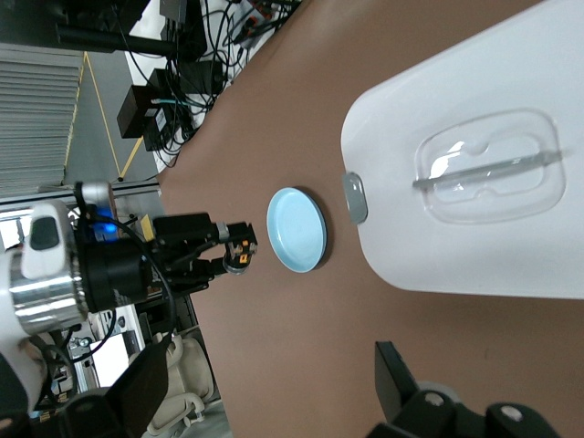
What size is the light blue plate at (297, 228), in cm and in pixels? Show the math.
Real size ≈ 18.3 cm
Edges: (297, 189), (297, 271)
Size in the image = 271 - 189 = 82 px
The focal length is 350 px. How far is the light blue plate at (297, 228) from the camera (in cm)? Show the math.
Distance = focal length · real size / size in the image = 350 · 18.3 / 82 = 78.1 cm
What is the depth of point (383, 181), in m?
0.410
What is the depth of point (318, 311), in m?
0.776
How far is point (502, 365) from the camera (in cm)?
49.4
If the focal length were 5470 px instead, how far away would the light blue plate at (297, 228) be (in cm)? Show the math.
Distance = focal length · real size / size in the image = 5470 · 18.3 / 82 = 1220.7 cm
